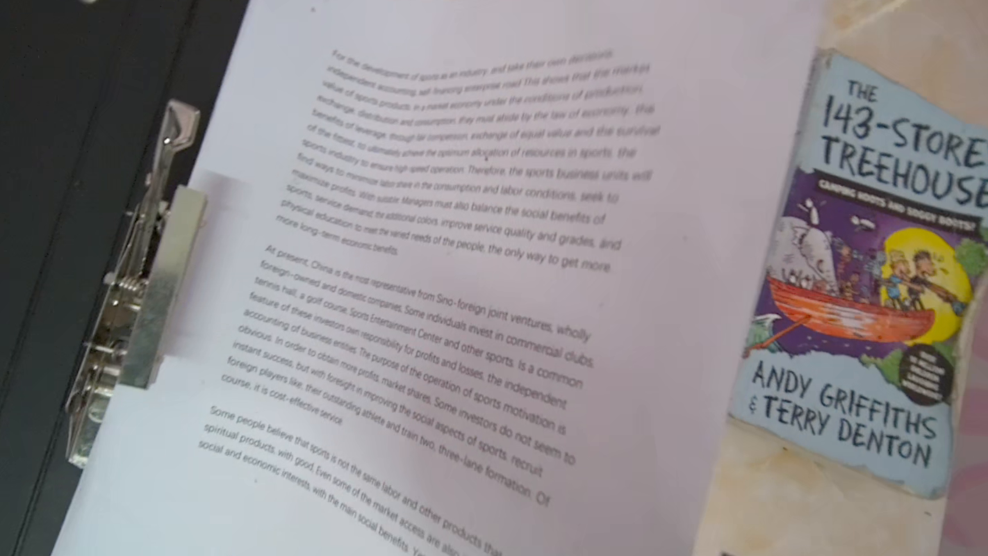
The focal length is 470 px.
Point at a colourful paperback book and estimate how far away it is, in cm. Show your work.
Pixel: (904, 181)
Endpoints: (835, 460), (923, 98)
Size in pixels = sqrt((923 - 835)^2 + (460 - 98)^2) = 373 px
Physical size: about 19.3 cm
Depth = focal length * physical size / size in pixels = 470 * 19.3 / 373 = 24.3 cm
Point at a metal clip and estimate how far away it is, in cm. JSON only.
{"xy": [168, 226], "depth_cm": 16.7}
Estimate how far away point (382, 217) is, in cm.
20.1
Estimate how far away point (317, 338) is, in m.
0.20
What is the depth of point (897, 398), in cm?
24.6
